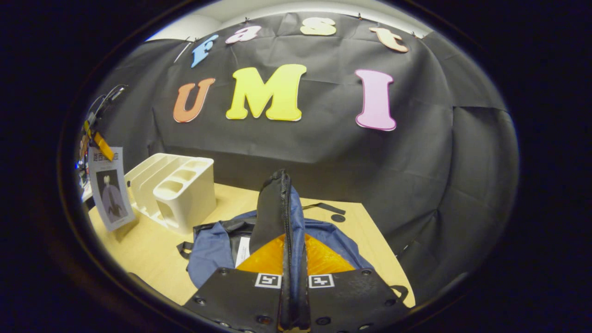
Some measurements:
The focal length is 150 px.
> Depth to the spot at <184, 167>, please.
409 millimetres
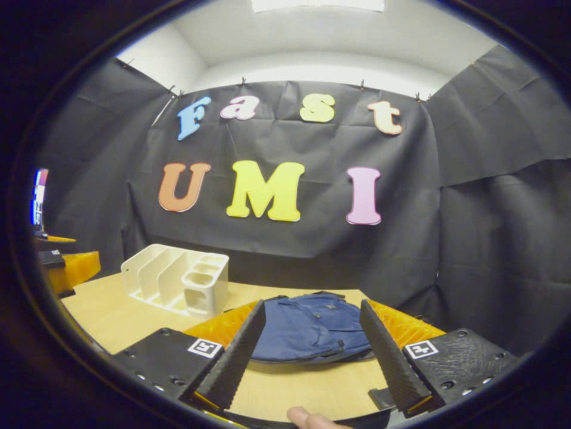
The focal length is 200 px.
> Depth to the spot at <435, 131>, please.
745 millimetres
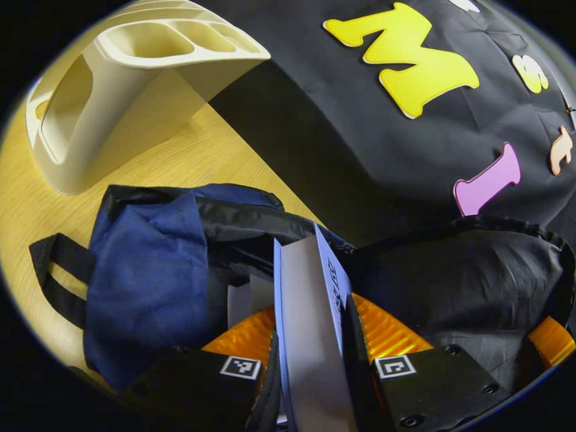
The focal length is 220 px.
> Depth to the blue-covered book at <313, 321>, please.
106 millimetres
